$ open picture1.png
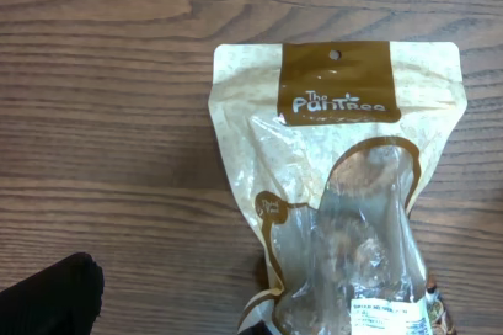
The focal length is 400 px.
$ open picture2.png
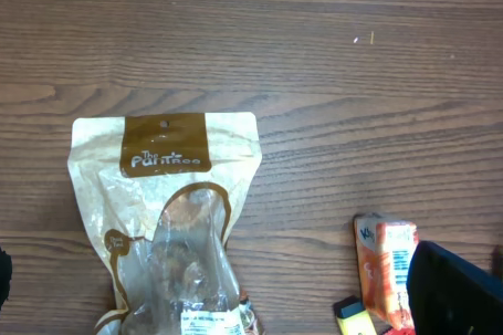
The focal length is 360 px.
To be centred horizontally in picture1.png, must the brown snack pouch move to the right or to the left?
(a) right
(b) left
(b)
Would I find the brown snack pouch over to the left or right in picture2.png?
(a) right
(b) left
(b)
